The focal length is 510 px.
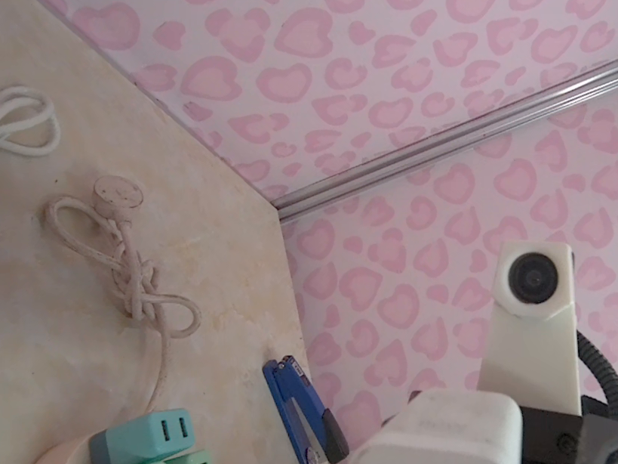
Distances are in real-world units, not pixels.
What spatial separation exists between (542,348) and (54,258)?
363 millimetres

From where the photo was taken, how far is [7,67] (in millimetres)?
468

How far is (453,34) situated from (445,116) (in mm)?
159

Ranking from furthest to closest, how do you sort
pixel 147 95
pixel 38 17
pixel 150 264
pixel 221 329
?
pixel 147 95 → pixel 221 329 → pixel 38 17 → pixel 150 264

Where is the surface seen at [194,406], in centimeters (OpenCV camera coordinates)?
(-10.4, 15.8, 51.0)

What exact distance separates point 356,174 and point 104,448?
635mm

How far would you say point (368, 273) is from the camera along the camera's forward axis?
87.3cm

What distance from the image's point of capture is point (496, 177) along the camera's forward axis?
0.832 meters

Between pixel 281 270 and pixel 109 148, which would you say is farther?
pixel 281 270

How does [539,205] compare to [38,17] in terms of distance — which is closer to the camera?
[38,17]

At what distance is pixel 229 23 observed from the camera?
62.9 centimetres

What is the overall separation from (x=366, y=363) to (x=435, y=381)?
0.118m

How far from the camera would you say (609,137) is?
77.1 cm

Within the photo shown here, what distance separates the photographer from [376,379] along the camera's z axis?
80.8 centimetres

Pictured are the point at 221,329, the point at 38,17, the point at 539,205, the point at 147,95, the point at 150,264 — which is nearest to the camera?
the point at 150,264

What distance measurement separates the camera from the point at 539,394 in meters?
0.213

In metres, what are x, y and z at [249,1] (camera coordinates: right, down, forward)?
(-0.056, -0.232, 0.607)

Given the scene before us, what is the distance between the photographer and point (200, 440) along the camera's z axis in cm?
49.5

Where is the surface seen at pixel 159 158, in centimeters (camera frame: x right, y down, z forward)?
(-15.6, -7.3, 62.7)

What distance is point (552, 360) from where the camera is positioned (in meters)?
0.210

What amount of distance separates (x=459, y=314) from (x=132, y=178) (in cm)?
49.9

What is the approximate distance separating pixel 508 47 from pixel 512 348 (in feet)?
2.025
